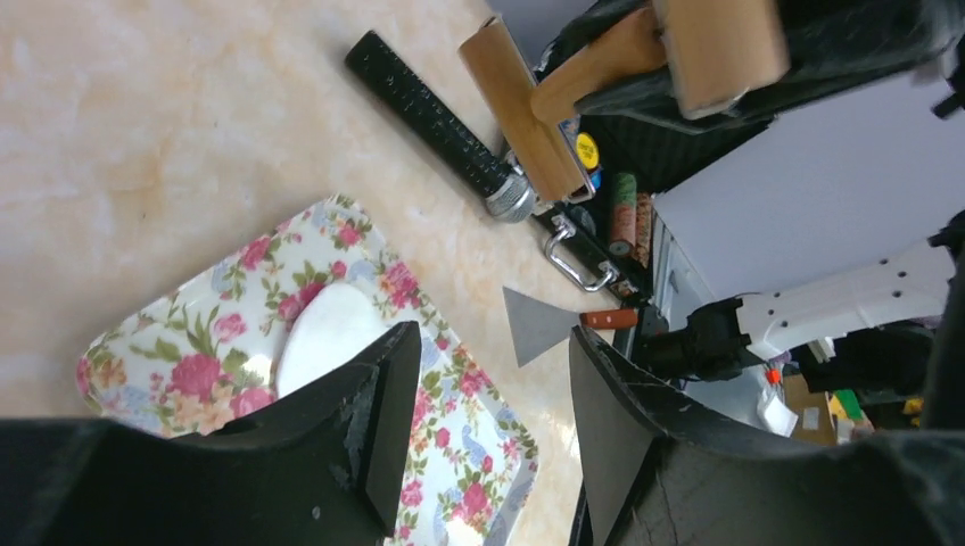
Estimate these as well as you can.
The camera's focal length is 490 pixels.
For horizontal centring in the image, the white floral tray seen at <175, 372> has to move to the right.
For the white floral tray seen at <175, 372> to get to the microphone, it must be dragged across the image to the right.
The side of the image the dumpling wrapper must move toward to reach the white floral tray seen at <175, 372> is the left.
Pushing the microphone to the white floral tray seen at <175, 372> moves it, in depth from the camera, closer
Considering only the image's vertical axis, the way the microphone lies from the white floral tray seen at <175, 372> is up.
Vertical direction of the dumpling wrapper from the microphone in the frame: down
